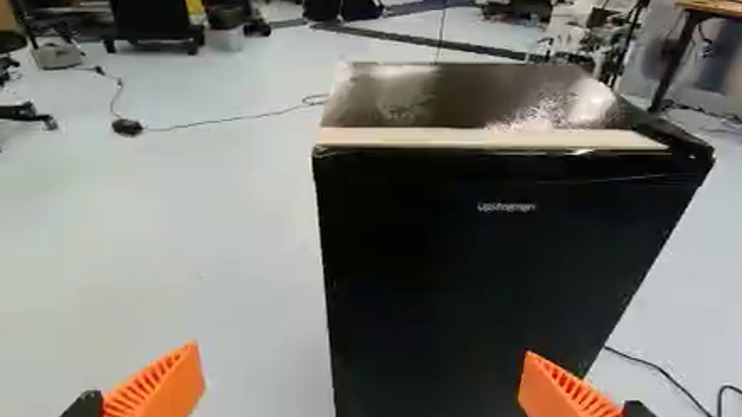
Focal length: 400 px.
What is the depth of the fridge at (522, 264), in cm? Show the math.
True span ≈ 44.9 cm
Edge pixels: (322, 264), (651, 264)
Span in the image = 651 − 322 = 329 px
Distance = focal length × true span / span in the image = 400 × 44.9 / 329 = 54.6 cm
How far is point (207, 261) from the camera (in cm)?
150.7
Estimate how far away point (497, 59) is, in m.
3.979
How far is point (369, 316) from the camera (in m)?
0.619
